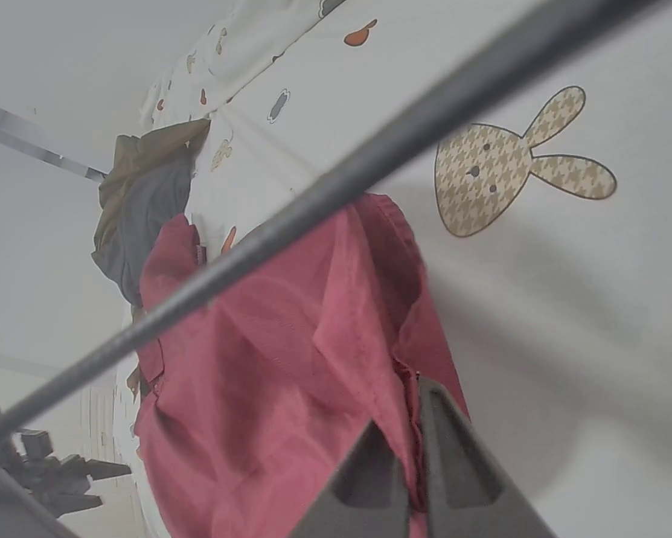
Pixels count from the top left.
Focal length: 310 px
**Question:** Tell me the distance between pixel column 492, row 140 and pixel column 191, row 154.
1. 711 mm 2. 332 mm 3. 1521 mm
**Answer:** 1

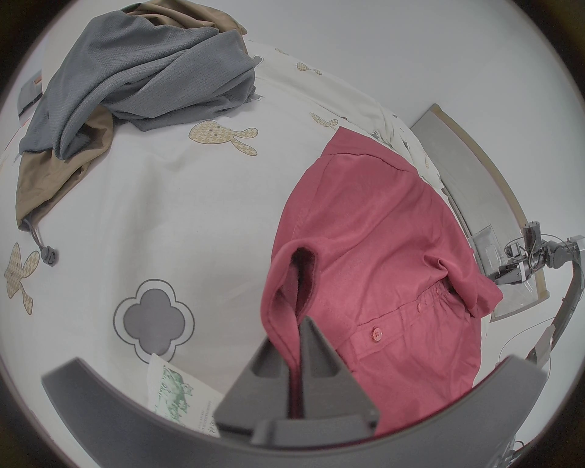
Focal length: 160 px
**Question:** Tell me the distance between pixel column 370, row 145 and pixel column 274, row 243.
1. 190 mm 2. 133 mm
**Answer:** 1

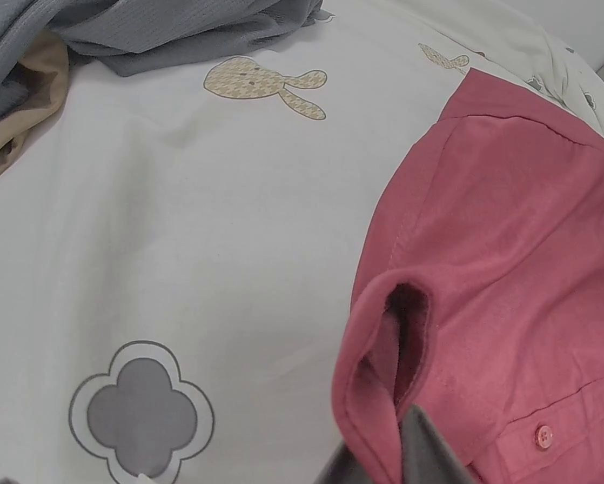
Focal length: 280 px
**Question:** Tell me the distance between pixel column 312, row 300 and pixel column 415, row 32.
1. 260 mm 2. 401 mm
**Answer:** 2

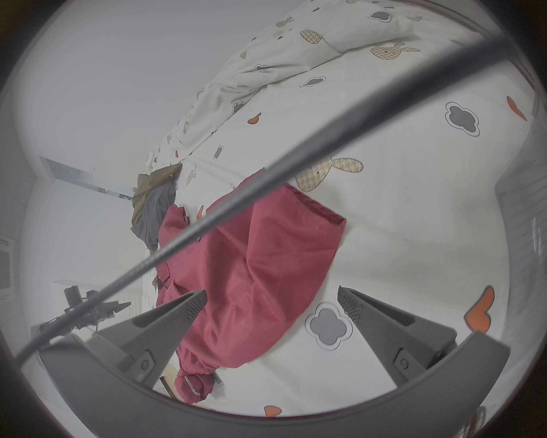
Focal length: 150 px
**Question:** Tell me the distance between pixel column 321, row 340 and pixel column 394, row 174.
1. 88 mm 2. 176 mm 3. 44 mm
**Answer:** 2

